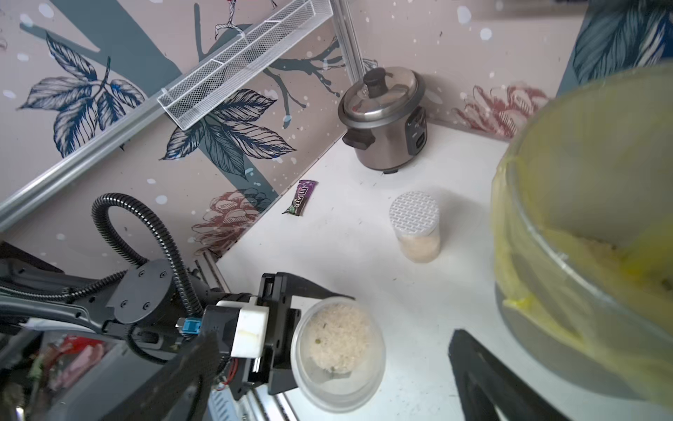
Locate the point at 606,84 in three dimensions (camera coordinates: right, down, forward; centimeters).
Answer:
(27.3, -11.6, 23.6)

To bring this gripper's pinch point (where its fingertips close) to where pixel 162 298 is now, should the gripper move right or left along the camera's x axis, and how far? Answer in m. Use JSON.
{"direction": "left", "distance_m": 0.154}

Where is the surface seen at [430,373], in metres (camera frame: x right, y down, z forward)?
(0.156, 0.250, 0.381)

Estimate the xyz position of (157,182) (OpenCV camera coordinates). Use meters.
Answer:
(-0.443, -0.058, 0.588)

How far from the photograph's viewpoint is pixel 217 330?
0.172 metres

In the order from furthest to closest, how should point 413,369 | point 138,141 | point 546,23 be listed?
point 138,141, point 546,23, point 413,369

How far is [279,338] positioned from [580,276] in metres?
0.254

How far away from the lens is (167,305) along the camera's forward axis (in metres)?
0.213

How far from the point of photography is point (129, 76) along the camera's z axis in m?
0.483

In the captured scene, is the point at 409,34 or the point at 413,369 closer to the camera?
the point at 413,369

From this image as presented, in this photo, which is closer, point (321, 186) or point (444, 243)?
point (444, 243)

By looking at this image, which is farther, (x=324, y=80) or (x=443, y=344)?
(x=324, y=80)

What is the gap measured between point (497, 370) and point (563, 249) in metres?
0.153

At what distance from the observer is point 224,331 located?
6.81 inches

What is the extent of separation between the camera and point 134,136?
52.7cm

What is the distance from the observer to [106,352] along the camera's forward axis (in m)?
0.647

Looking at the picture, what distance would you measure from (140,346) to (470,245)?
0.517 meters

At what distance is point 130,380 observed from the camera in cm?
57.3

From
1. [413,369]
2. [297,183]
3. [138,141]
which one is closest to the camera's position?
[413,369]

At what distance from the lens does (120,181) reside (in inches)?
21.36

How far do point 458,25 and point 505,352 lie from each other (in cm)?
61.1

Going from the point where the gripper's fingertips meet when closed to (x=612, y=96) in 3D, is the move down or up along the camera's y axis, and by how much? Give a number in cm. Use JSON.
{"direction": "up", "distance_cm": 15.8}

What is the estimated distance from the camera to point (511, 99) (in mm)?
547

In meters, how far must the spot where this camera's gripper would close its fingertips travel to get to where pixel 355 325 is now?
0.156

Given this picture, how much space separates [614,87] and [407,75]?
0.356 meters

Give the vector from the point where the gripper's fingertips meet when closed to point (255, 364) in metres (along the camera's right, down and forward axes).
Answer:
(-0.080, 0.094, 0.139)

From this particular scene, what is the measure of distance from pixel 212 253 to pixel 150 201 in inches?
8.96
